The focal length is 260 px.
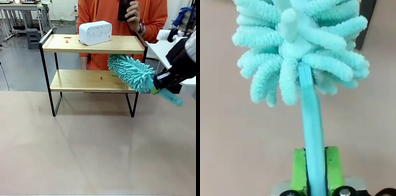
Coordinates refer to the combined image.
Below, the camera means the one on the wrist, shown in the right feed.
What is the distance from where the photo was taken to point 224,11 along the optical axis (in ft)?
1.469

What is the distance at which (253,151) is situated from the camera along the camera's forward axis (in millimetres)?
417

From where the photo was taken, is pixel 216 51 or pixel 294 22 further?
pixel 216 51

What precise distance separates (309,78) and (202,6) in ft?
1.330

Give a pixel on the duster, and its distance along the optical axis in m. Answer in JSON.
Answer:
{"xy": [296, 3], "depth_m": 0.132}

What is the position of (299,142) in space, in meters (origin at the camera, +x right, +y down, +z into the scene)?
(0.003, 0.071, 0.407)

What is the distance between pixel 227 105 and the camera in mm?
431

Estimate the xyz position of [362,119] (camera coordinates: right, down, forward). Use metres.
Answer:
(0.100, 0.034, 0.395)

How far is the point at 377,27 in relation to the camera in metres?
0.403

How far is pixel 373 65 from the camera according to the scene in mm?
400

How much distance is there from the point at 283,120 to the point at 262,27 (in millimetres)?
279

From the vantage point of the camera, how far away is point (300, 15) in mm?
132

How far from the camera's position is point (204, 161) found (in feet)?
1.409

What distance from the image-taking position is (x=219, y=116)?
43.1 cm

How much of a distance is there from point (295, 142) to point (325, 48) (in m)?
0.290

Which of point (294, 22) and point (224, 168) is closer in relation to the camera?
point (294, 22)

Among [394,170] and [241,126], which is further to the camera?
[241,126]
